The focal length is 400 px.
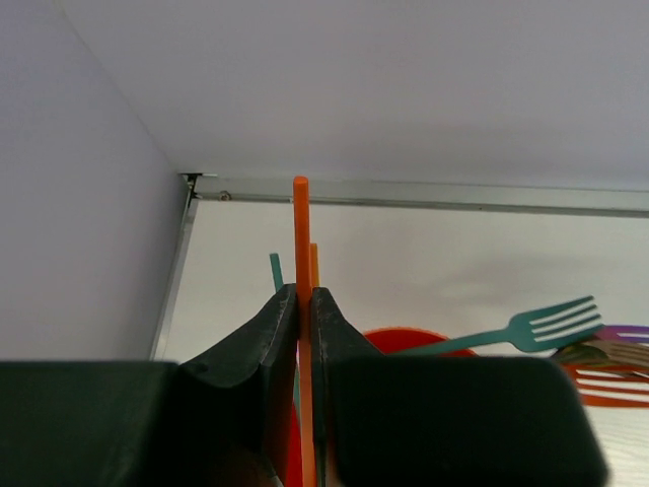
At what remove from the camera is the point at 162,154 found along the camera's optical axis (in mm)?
403

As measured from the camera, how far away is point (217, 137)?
0.371m

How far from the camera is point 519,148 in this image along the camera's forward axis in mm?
338

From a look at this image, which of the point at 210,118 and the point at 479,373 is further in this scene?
the point at 210,118

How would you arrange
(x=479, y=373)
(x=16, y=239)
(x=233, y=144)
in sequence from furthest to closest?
(x=233, y=144)
(x=16, y=239)
(x=479, y=373)

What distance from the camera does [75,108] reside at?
0.287 meters

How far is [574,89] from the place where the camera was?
0.275 m

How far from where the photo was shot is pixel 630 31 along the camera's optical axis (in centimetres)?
23.3

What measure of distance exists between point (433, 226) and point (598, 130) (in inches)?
5.87

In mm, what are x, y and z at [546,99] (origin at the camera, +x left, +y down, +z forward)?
(-164, -109, 286)

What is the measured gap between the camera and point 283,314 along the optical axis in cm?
11.3

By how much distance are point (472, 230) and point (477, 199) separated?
37 mm

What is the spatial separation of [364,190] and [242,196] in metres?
0.129

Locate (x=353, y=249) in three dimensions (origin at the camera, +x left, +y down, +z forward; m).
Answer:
(-0.031, -0.001, 0.374)

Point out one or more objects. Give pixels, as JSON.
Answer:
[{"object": "teal fork", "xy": [527, 327]}, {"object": "upright orange chopstick", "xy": [301, 218]}]

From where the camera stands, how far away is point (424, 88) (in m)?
0.289

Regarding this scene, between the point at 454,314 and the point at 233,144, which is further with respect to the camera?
the point at 233,144

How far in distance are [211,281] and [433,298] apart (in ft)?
0.671
